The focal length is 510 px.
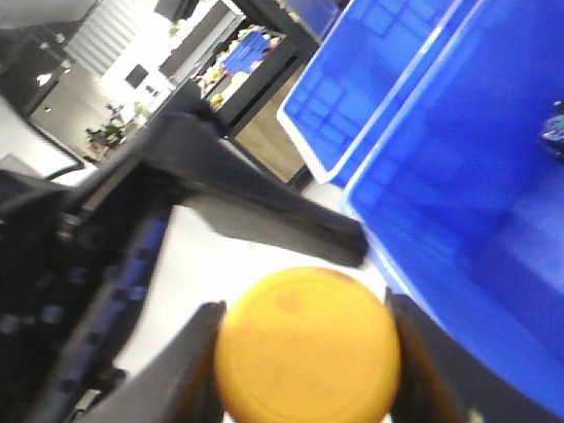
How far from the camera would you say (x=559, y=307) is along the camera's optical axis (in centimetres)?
41.5

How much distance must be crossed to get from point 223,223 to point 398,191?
341 mm

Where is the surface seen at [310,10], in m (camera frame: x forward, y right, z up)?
(0.892, 0.050, 0.356)

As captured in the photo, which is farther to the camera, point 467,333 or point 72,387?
point 467,333

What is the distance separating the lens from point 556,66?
0.461 meters

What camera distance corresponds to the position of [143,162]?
0.170 metres

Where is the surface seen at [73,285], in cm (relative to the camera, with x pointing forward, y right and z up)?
(15.6, -6.3, -2.2)

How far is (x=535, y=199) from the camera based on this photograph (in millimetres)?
488

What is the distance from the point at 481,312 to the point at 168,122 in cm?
31.1

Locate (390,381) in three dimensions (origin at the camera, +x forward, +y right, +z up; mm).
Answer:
(97, 21, -32)

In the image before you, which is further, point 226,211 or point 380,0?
point 380,0

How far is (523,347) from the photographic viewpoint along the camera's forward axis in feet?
1.233

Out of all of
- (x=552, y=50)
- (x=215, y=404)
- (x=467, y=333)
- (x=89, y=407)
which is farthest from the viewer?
(x=552, y=50)

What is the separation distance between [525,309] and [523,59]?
22.4 cm

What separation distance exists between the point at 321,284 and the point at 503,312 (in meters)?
0.398

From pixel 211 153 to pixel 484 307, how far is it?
1.111 ft

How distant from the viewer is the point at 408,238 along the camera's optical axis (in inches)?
19.40

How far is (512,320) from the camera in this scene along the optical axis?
0.437 metres

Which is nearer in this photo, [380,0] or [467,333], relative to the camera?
[467,333]

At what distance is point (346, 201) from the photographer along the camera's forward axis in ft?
1.555

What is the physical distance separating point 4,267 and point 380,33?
2.776 feet

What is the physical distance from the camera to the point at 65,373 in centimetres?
14.9

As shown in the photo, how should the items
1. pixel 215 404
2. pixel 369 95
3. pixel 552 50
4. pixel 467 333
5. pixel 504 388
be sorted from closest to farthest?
pixel 504 388 < pixel 215 404 < pixel 467 333 < pixel 552 50 < pixel 369 95
